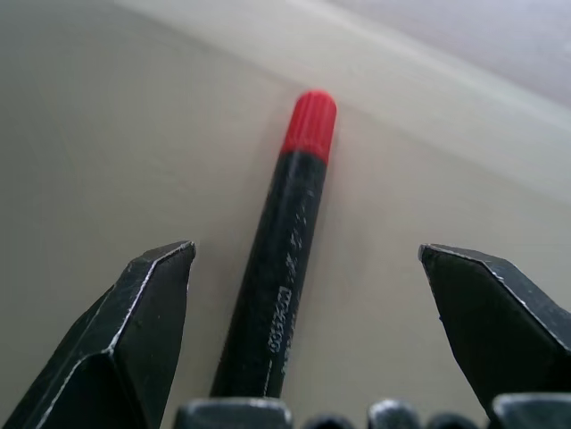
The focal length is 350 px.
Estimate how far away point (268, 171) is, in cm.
13.0
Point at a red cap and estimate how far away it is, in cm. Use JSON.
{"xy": [310, 131], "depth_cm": 12.7}
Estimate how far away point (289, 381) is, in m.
0.103
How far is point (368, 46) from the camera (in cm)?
16.5
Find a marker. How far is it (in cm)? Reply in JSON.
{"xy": [252, 364], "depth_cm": 9.0}
